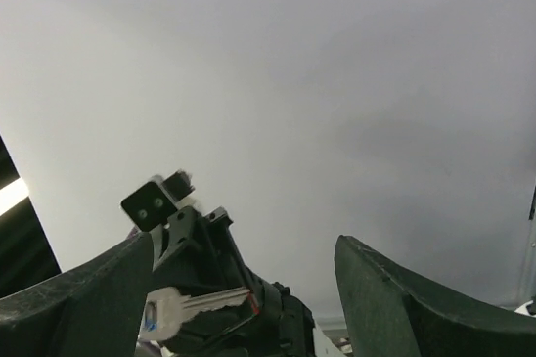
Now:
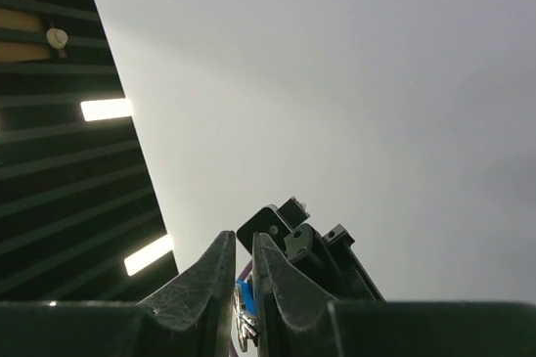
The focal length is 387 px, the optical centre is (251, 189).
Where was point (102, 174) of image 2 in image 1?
out of view
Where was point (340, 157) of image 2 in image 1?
[223, 106]
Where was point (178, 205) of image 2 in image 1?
[43, 159]
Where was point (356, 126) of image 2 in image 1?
[239, 75]
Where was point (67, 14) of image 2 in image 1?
out of view
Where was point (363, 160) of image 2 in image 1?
[245, 109]
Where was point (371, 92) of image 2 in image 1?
[253, 40]
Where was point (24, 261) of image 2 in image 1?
out of view
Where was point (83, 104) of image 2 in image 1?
out of view
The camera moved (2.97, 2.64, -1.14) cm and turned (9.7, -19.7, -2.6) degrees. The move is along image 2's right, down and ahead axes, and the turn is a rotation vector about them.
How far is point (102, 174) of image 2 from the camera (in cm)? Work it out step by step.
Same point in image 1: out of view, so can't triangulate
Estimated depth: about 322.3 cm
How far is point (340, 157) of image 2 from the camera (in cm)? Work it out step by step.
Same point in image 1: (223, 106)
Lens distortion: small
With the camera's turn undone = (223, 106) rotated by (-9.7, 19.7, 2.6) degrees = (361, 173)
Shift in x = 361 - 340 = 21 px
Pixels from centre = 361 - 251 = 110 px
Depth = (focal length * move right - pixels from centre * move ahead) / shift = (387 * 2.97 - 110 * (-1.14)) / 21 = (1149.39 - (-125.4)) / 21 = 1274.79 / 21 = 60.7 cm
